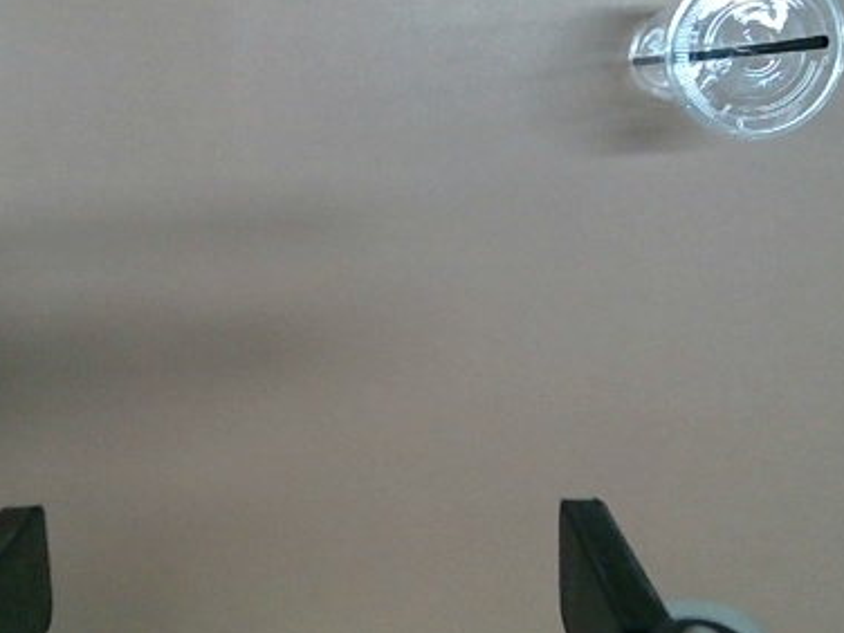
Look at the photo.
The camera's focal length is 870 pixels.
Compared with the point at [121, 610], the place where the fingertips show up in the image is higher.
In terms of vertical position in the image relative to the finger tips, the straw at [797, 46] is further up.
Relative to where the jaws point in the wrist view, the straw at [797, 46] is 4.2 inches up.
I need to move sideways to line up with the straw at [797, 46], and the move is 9.3 inches right.
